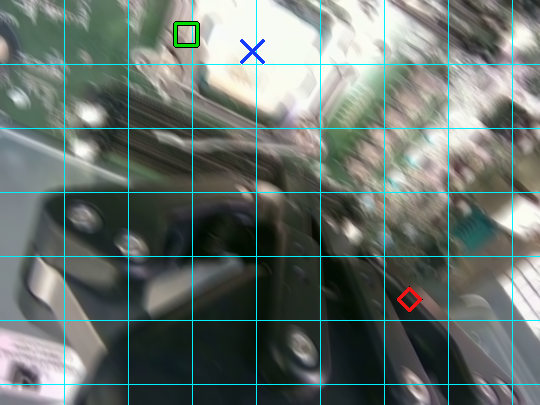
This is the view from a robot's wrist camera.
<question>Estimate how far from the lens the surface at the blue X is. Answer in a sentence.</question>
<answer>Relative to the camera, the surface at the blue X sits at a depth of 0.144 m.</answer>
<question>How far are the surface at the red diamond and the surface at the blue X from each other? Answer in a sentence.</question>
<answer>In the real scene, the surface at the red diamond and the surface at the blue X are separated by 0.115 m, point to point.</answer>
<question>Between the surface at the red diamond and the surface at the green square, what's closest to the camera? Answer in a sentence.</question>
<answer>Looking at the surface at the red diamond and the surface at the green square, the camera sits closer to the surface at the red diamond.</answer>
